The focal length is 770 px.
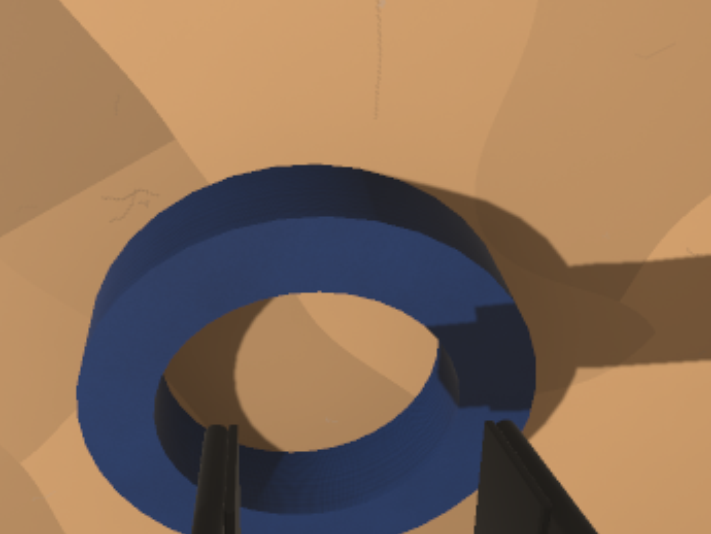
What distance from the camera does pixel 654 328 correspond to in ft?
0.720

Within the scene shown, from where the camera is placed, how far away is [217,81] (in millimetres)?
164

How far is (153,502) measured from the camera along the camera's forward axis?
0.198 m

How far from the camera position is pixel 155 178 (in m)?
0.174

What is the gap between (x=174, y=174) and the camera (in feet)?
0.570

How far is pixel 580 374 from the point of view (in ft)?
0.739

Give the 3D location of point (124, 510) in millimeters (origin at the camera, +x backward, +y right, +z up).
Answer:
(-233, -74, -78)

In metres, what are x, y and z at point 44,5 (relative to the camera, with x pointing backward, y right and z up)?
(-0.151, -0.061, 0.051)

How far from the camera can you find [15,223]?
174 mm

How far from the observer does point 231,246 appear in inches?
6.24

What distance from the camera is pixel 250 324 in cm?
20.0
